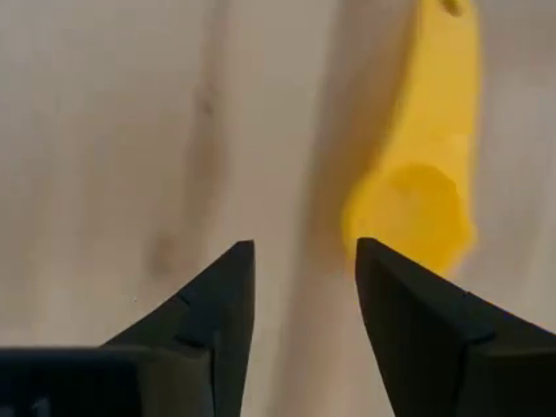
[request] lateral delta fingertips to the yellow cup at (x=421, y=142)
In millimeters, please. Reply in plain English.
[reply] Laterally, the yellow cup at (x=421, y=142) lies away from the gripper tips by 52 mm right.
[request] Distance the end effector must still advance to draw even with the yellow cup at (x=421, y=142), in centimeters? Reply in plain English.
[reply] Along the tool axis, the yellow cup at (x=421, y=142) sits beyond the tool tip by 6.8 cm.
